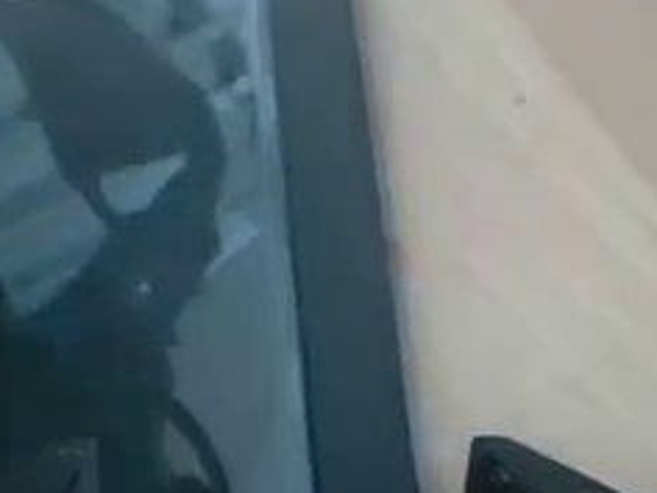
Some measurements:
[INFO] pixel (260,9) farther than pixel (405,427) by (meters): 0.03
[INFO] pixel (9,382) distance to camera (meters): 0.13
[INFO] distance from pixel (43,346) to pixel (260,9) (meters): 0.06
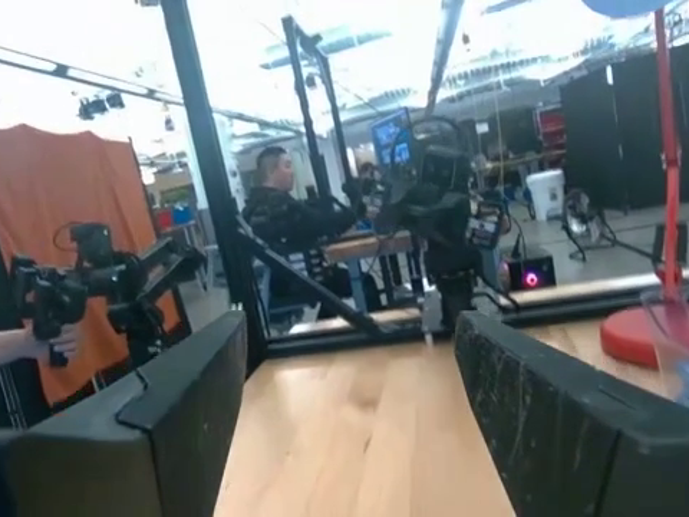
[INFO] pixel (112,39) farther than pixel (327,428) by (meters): 3.06
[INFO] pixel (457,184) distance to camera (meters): 0.60
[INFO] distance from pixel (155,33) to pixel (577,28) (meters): 3.84
